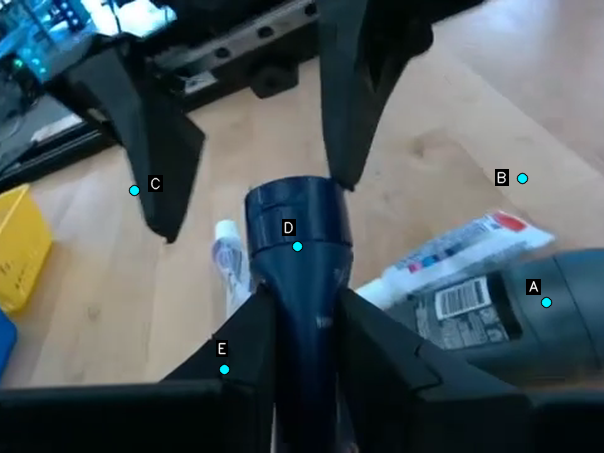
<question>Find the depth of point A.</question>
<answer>I'd estimate 0.158 m.</answer>
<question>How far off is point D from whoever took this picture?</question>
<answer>Point D sits about 0.101 m away.</answer>
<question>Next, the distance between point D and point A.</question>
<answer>Approximately 0.111 m.</answer>
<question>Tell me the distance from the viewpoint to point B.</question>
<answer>Looks like 0.254 m.</answer>
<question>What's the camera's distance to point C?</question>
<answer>Point C sits about 0.398 m away.</answer>
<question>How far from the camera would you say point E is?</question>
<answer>The camera is 0.064 m from point E.</answer>
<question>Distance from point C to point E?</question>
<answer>~0.374 m</answer>
